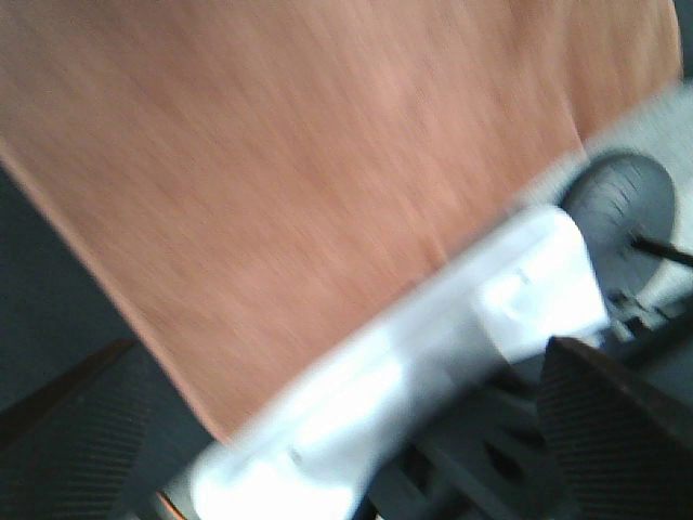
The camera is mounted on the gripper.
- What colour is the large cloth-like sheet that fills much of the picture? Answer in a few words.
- Brownish orange
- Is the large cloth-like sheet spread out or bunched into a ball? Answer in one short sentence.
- The sheet is spread out.
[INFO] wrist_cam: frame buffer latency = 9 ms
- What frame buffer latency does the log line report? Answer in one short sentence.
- The log line reports a frame buffer latency of 9 ms.
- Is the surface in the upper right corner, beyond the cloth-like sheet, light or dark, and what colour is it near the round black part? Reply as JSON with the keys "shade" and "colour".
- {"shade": "light", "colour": "grey"}
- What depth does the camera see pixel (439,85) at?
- Approximately 10.1 inches.
